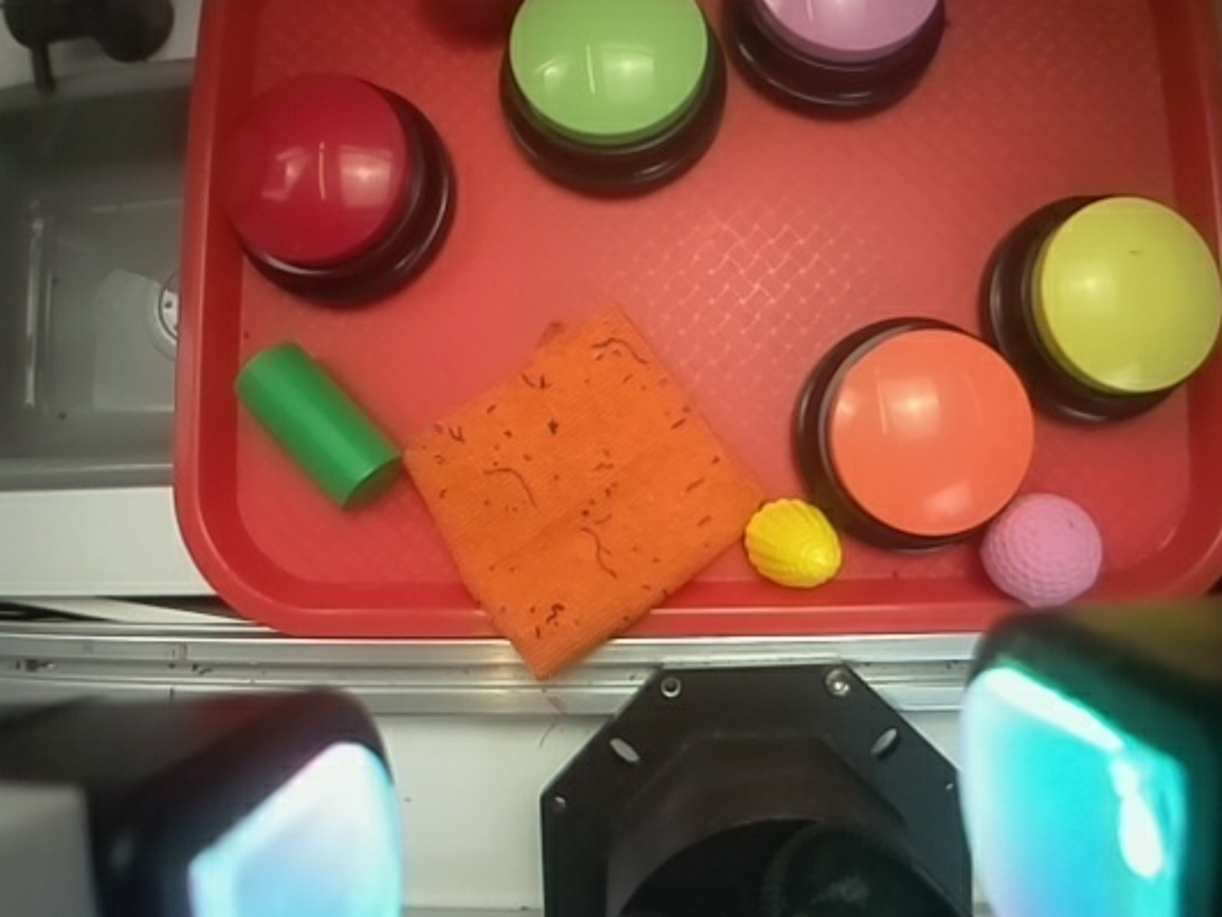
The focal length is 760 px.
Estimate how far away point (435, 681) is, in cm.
28.1
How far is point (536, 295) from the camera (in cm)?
29.2
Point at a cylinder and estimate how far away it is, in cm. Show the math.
Pixel: (318, 424)
Edges: (254, 356), (378, 491)
Apparent size = √((378 - 254)² + (491 - 356)²) = 183 px
Physical size ≈ 6.4 cm
Depth = focal length · physical size / apparent size = 760 · 6.4 / 183 = 26.6 cm
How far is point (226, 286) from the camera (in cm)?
28.4
